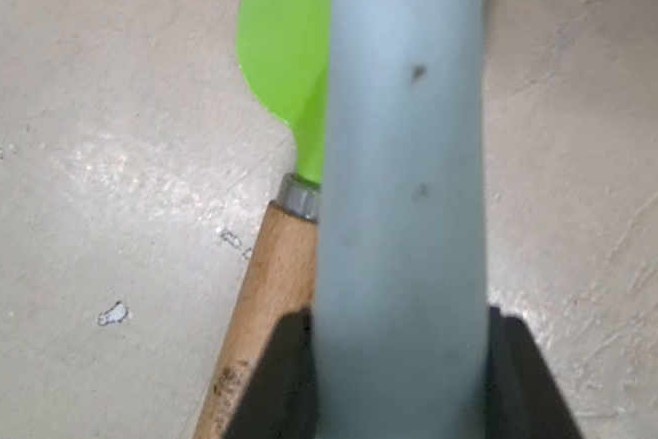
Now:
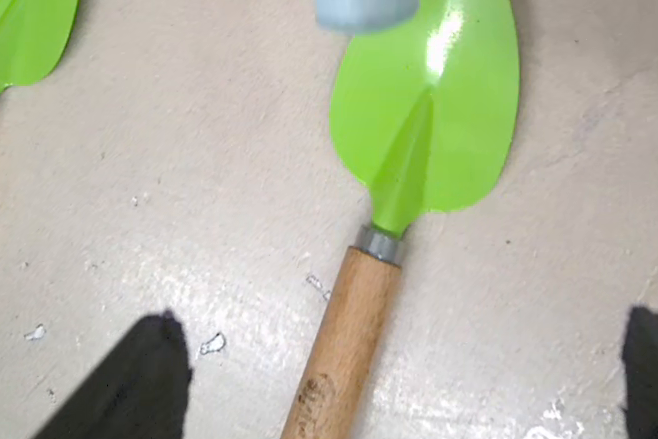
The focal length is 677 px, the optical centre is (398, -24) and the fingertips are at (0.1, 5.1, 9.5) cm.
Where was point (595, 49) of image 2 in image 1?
out of view
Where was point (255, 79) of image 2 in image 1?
out of view
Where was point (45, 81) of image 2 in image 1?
out of view
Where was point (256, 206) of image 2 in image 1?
[153, 153]
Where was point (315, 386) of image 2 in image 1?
[232, 375]
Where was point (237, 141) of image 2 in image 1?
[123, 76]
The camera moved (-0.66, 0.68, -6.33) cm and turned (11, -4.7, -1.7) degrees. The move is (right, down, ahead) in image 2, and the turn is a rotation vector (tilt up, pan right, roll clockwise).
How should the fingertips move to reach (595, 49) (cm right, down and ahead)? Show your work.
In image 1: out of view, so can't triangulate
Depth ≈ 26.4 cm
Right of the camera = (x − centre x) × depth / focal length = (595 − 398) × 26.4 / 677 = 7.7 cm
Down from the camera = (y − centre y) × depth / focal length = (49 − (-24)) × 26.4 / 677 = 2.8 cm
From the fingertips = (right, down, depth) − fingertips = (7.7, 2.8, 26.4) − (0.1, 5.1, 9.5) = (7.6, -2.3, 16.9) cm
Between the fingers? no
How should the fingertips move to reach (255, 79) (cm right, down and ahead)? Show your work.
In image 1: out of view, so can't triangulate
Depth ≈ 28.9 cm
Right of the camera ≈ -6.1 cm
Down from the camera ≈ 4.1 cm
From the fingertips = (right, down, depth) − fingertips = (-6.1, 4.1, 28.9) − (0.1, 5.1, 9.5) = (-6.2, -1.0, 19.4) cm
Between the fingers? no
